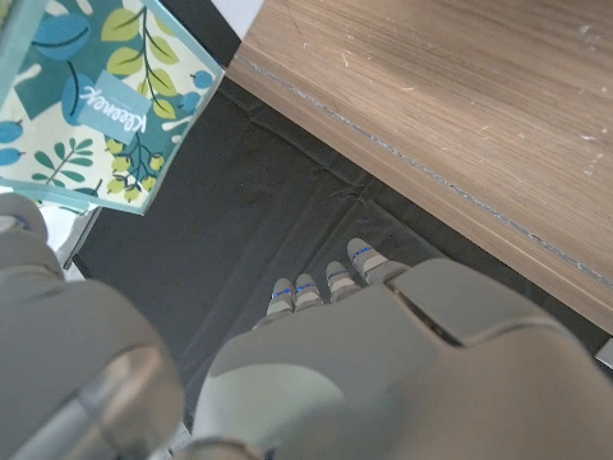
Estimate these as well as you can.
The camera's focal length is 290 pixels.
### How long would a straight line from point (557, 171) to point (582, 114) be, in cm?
7.2 centimetres

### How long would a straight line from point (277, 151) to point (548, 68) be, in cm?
69.2 centimetres

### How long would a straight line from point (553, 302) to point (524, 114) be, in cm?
54.4 centimetres

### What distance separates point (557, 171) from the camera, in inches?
8.5 inches

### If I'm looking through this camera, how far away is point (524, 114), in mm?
186 millimetres

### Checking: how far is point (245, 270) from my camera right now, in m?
0.790 metres

